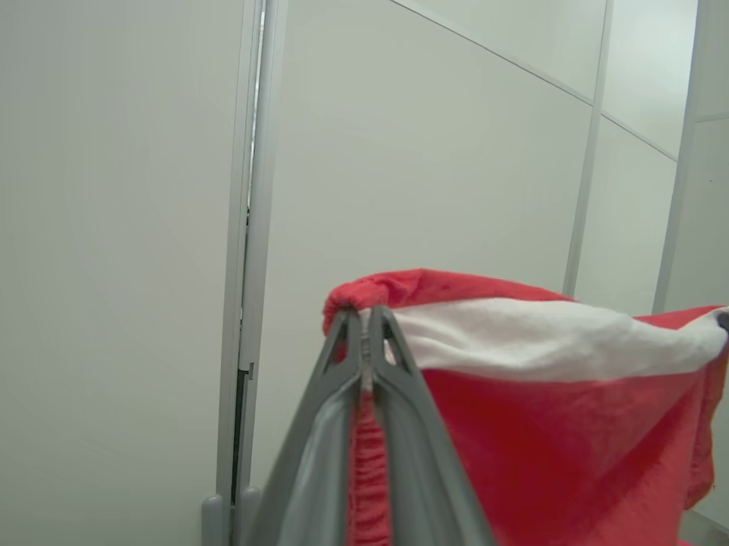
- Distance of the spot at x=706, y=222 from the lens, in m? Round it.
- about 0.75 m
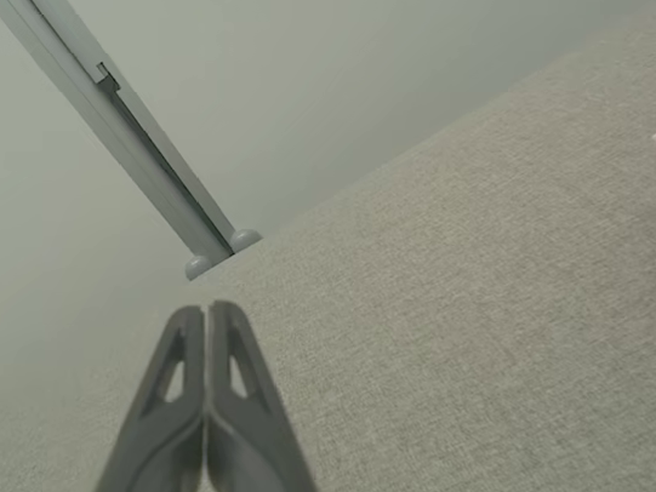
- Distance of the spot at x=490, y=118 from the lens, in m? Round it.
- about 0.40 m
